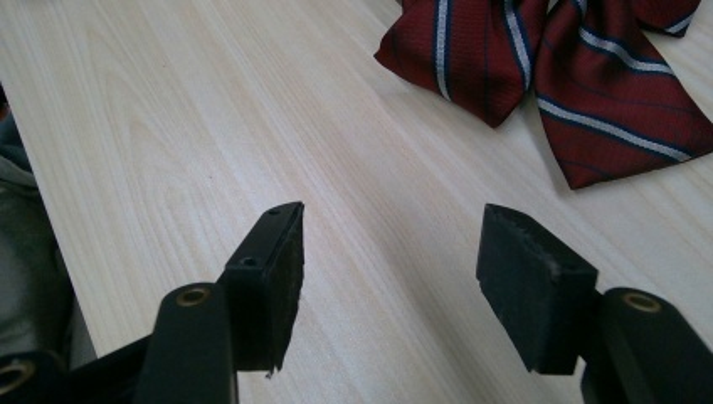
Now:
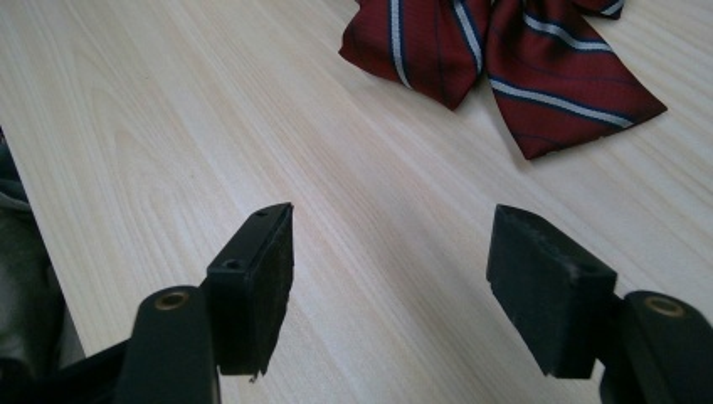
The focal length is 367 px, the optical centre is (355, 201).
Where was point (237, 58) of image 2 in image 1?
[262, 51]
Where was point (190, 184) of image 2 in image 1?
[209, 185]
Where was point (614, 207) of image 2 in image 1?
[661, 246]
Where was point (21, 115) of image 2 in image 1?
[31, 96]
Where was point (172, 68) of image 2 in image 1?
[191, 56]
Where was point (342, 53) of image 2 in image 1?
[378, 57]
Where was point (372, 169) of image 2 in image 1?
[403, 184]
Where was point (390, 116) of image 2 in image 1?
[425, 128]
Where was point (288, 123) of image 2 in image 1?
[314, 127]
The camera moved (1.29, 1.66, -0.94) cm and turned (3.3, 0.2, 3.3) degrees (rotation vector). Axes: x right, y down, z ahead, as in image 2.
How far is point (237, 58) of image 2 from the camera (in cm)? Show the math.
Match in image 1: (262, 51)
Lens distortion: small
Without the rotation = (262, 51) rotated by (-3.3, -0.2, -3.3) degrees = (255, 80)
Parallax in y = 80 - 58 = 22 px
Pixels from centre = 80 - 201 = -121 px
Depth = (focal length * move down - pixels from centre * move ahead) / parallax = (367 * 1.66 - (-121) * (-0.94)) / 22 = (609.22 - 113.74) / 22 = 495.48 / 22 = 22.5 cm
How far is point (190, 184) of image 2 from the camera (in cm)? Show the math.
Match in image 1: (209, 185)
Lens distortion: small
Without the rotation = (209, 185) rotated by (-3.3, -0.2, -3.3) degrees = (207, 215)
Parallax in y = 215 - 184 = 31 px
Pixels from centre = 215 - 201 = 14 px
Depth = (focal length * move down - pixels from centre * move ahead) / parallax = (367 * 1.66 - 14 * (-0.94)) / 31 = (609.22 - (-13.16)) / 31 = 622.38 / 31 = 20.1 cm
